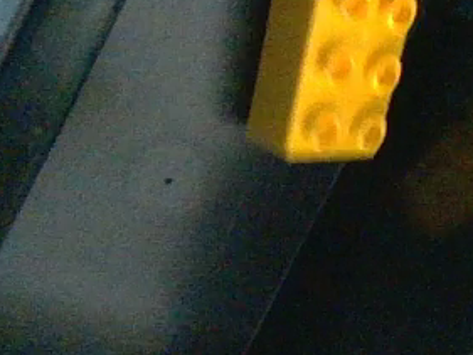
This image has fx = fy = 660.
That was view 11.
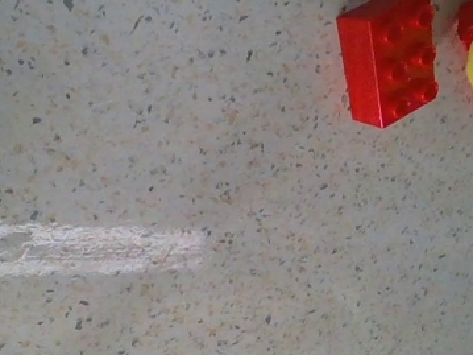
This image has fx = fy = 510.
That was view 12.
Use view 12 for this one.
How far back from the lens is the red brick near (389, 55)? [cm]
21.9
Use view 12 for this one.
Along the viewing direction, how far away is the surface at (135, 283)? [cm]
21.3
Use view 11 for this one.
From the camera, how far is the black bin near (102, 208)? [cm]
17.5
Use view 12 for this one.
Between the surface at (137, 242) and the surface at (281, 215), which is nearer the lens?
surface at (137, 242)
